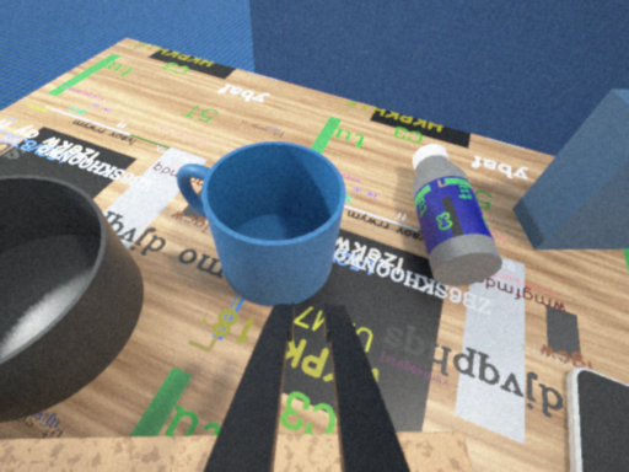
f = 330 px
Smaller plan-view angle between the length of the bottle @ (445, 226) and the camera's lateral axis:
89 degrees
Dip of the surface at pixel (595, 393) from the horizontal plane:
0 degrees
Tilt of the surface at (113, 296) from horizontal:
90 degrees
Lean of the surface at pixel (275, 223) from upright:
90 degrees
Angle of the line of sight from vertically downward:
37 degrees
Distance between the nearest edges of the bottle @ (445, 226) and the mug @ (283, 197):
0.069 m
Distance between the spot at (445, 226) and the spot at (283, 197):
0.123 m
